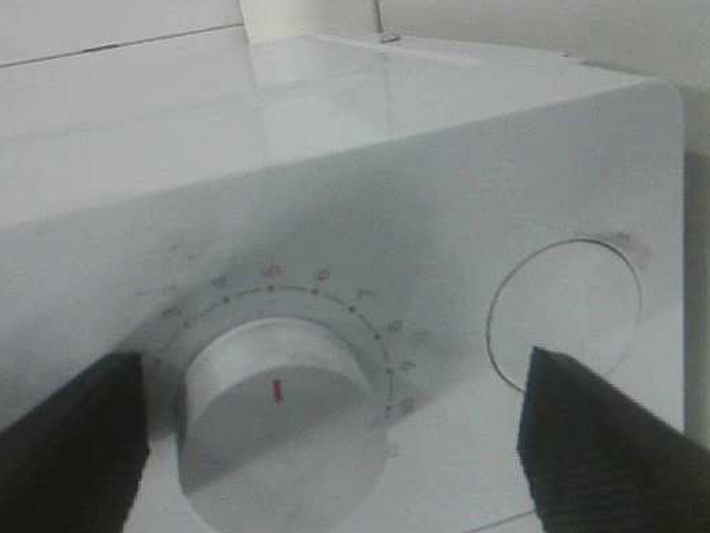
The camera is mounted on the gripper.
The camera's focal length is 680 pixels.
- Depth estimate for the surface at (598, 0), please. Use m.
- Roughly 0.18 metres.
- Depth estimate for the surface at (95, 293), please. Use m.
- Roughly 0.12 metres.
- Depth estimate for the surface at (674, 387), please. Use m.
- Roughly 0.16 metres.
- Depth estimate for the surface at (419, 71), please. Use m.
- Roughly 0.20 metres.
- Depth estimate for the surface at (263, 373), please. Use m.
- Roughly 0.11 metres.
- Depth estimate for the surface at (640, 54), please. Use m.
- Roughly 0.17 metres.
- What's the camera's distance to the surface at (690, 67), in m?
- Roughly 0.15 metres.
- Checking: how far is the surface at (419, 71) from the surface at (95, 293), in m?
- Roughly 0.12 metres.
